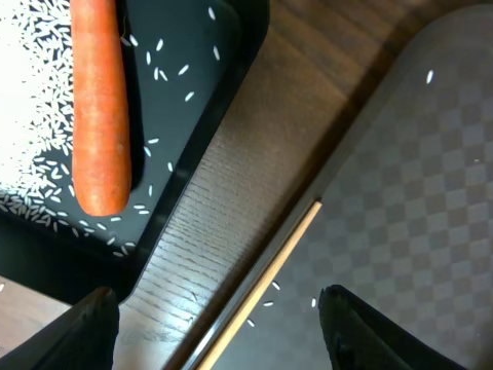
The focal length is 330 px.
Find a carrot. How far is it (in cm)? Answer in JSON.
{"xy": [102, 152], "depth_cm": 16.8}
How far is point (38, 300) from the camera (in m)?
0.22
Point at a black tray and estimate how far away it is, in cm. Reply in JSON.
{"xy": [61, 263], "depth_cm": 19.4}
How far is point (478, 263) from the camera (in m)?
0.21
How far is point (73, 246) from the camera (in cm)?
20.9
